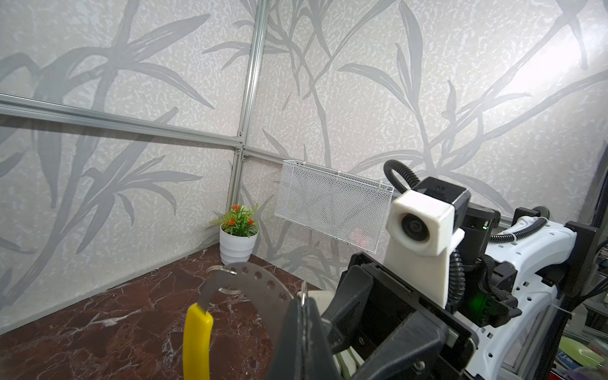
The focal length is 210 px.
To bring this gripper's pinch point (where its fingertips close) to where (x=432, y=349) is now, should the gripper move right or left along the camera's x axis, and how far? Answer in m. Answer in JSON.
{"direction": "right", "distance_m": 0.080}

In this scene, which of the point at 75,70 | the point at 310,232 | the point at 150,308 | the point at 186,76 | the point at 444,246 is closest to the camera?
the point at 444,246

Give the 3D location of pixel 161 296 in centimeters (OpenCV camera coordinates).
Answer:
(-36.0, 25.6, 54.3)

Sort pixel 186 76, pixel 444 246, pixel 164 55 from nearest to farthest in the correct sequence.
pixel 444 246
pixel 164 55
pixel 186 76

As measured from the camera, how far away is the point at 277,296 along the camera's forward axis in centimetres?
10.4

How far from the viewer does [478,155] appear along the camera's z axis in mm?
586

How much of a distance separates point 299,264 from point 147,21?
2.628 feet

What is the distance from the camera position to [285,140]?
0.810m

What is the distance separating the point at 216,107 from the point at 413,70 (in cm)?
63.6

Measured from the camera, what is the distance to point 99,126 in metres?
0.444

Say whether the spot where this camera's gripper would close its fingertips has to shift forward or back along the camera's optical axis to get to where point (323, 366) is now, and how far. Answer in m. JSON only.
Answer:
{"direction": "back", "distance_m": 0.034}

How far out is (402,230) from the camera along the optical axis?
0.151 meters

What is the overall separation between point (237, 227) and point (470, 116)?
29.55 inches

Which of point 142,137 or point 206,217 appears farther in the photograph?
point 206,217

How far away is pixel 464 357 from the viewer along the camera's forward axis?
140mm

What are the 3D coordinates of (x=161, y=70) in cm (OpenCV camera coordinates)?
(-36.5, -28.7, 55.2)

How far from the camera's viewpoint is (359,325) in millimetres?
182

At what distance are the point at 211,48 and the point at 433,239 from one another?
0.775 metres

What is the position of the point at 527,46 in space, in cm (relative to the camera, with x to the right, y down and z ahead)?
(55.6, -32.9, 52.7)

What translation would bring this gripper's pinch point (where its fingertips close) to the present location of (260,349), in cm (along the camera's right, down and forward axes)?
(-9.4, 28.1, 37.9)

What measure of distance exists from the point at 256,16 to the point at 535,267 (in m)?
0.980

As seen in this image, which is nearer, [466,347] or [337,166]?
[466,347]

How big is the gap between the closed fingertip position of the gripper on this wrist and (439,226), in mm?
93

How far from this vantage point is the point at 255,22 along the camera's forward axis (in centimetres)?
78.3

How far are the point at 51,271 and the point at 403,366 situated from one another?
69.1 centimetres

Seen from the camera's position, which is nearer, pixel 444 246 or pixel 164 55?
pixel 444 246

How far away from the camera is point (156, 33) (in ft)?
1.706
